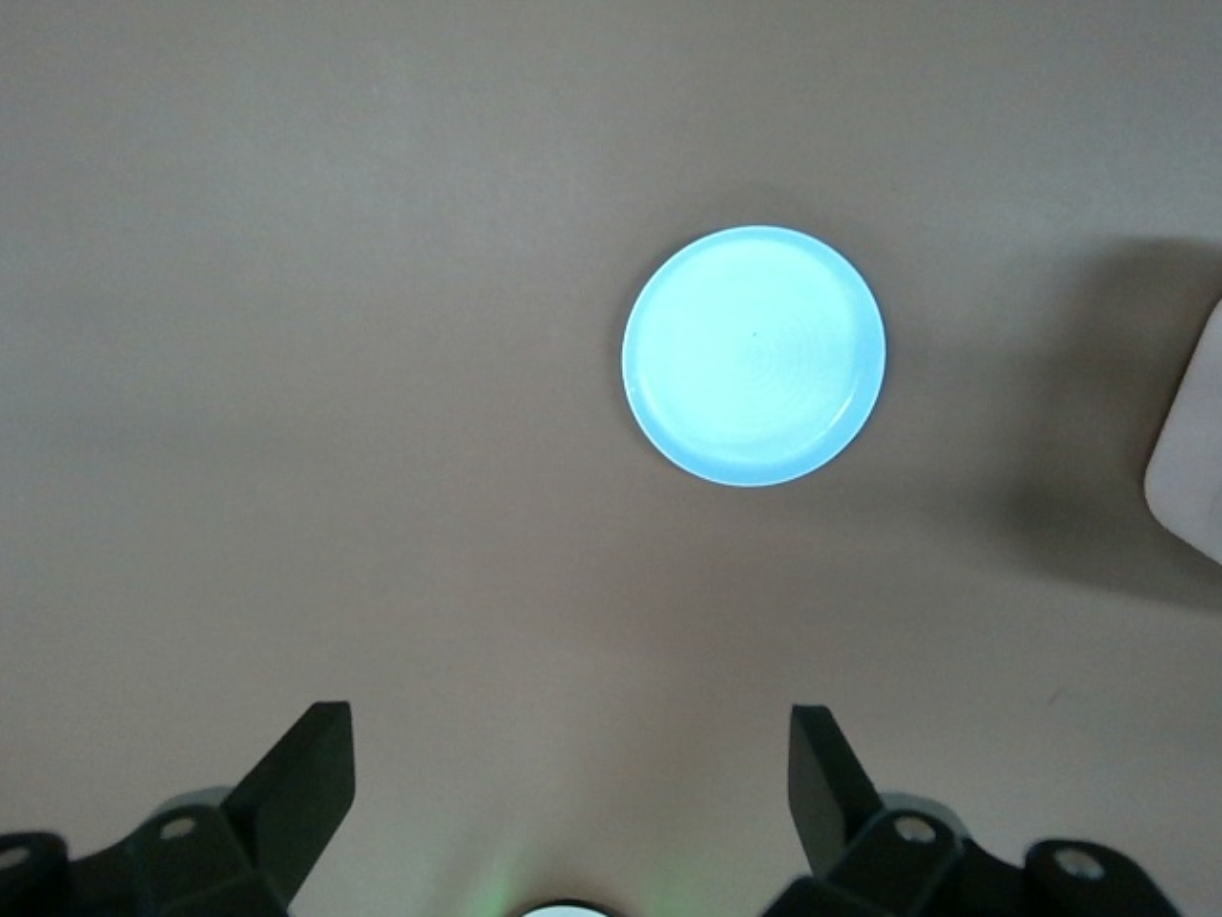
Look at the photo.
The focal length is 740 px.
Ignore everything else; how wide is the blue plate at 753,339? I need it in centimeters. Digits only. 18.5
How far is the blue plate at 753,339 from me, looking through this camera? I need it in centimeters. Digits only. 53.6
